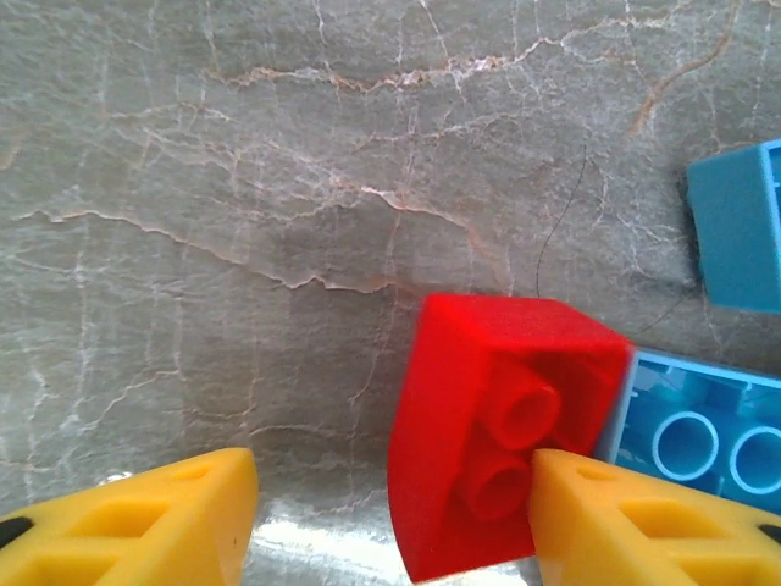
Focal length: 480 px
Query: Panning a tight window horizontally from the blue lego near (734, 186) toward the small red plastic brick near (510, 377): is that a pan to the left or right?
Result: left
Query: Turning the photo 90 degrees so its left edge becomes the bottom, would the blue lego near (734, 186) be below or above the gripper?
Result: above
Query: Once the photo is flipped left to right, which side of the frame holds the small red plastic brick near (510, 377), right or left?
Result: left
